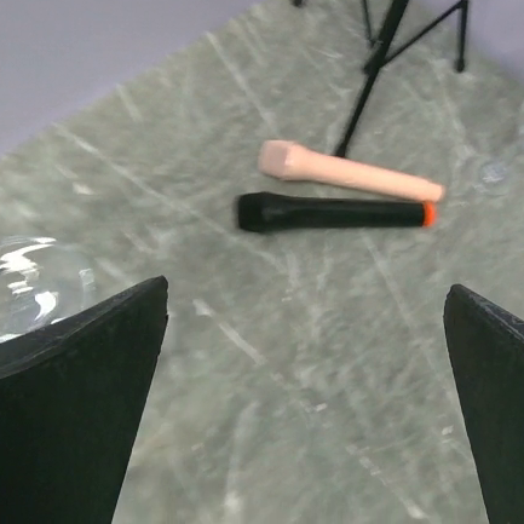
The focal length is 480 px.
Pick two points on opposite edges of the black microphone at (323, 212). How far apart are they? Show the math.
Real span ~ 24.3 cm
Edges: (236, 212), (435, 212)
Apparent span = 435 - 236 = 199 px
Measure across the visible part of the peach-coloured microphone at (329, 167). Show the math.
Real span ~ 23.6 cm
Edges: (259, 156), (442, 186)
Apparent span = sqrt((442 - 259)**2 + (186 - 156)**2) = 185 px
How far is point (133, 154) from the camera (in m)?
0.56
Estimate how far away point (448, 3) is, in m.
0.80
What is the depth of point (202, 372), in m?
0.48
